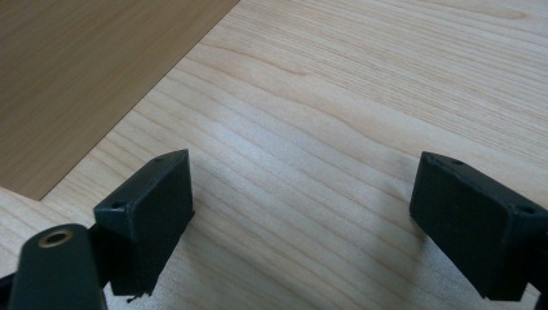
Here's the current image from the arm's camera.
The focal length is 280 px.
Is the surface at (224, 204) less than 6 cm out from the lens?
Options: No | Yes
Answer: No
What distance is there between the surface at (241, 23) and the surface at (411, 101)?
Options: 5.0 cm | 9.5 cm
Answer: 9.5 cm
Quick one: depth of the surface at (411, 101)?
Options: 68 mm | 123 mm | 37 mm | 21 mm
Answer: 123 mm
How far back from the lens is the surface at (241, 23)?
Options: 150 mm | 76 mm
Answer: 150 mm
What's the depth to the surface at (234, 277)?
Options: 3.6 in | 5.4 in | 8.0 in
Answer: 3.6 in
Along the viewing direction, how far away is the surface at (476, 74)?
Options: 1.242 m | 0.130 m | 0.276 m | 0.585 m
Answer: 0.130 m
